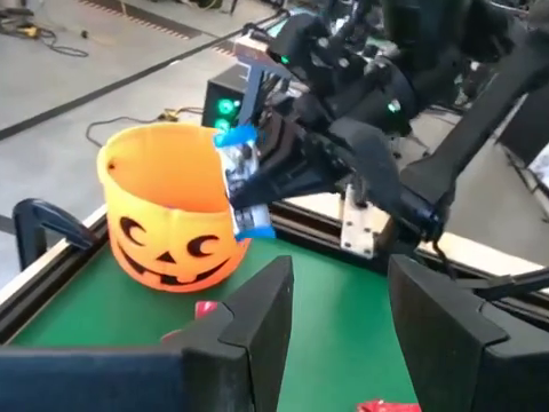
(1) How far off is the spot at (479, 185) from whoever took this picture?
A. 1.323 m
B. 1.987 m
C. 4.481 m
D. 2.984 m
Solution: D
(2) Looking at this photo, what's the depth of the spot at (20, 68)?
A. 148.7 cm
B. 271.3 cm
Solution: B
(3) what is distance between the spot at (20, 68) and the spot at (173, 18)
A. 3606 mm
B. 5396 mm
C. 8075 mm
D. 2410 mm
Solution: D
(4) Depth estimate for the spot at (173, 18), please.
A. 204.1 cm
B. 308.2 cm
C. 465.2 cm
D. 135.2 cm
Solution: C
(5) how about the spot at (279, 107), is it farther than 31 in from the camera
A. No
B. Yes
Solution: A
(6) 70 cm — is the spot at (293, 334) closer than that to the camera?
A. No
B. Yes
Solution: B
